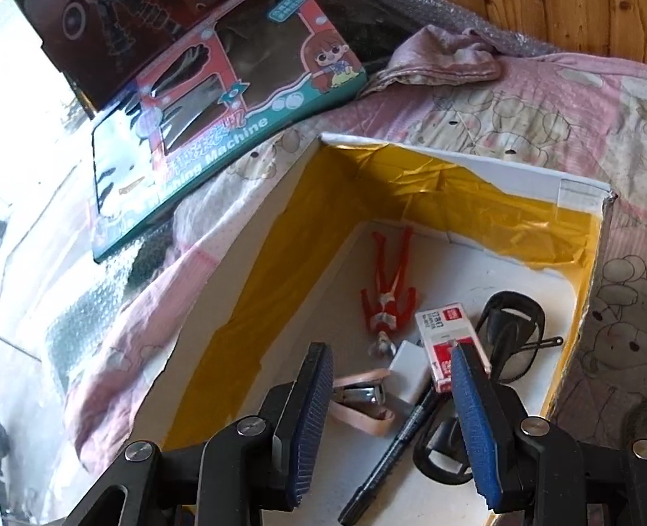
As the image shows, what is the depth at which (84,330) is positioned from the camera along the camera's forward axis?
0.509 m

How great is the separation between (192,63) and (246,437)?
2.011ft

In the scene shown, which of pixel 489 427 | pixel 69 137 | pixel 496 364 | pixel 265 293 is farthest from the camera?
pixel 69 137

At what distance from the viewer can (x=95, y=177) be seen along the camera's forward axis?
567mm

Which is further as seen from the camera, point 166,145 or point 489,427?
point 166,145

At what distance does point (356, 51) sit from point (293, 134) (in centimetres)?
20.4

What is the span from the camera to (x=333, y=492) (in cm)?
26.6

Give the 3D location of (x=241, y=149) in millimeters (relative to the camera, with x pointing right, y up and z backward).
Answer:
(-108, 143, -468)

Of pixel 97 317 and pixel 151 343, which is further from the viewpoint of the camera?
pixel 97 317

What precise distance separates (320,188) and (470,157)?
135 millimetres

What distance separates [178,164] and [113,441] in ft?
1.224

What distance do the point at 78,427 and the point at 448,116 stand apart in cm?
64.1

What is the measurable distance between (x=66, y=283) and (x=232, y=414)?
0.473 m

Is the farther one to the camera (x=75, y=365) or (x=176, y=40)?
(x=176, y=40)

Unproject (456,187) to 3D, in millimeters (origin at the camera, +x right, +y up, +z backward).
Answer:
(94, 54, -258)

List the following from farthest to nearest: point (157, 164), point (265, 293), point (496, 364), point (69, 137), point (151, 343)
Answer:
point (69, 137) > point (157, 164) > point (151, 343) > point (265, 293) > point (496, 364)

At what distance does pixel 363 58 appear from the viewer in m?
0.536

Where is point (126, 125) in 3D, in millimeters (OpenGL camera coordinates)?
(-346, 227, -567)

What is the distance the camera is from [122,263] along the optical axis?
506 mm

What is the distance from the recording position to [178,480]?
0.069 meters

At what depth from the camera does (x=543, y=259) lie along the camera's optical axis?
265 mm

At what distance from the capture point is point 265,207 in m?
0.288

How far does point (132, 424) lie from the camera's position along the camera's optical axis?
0.232m
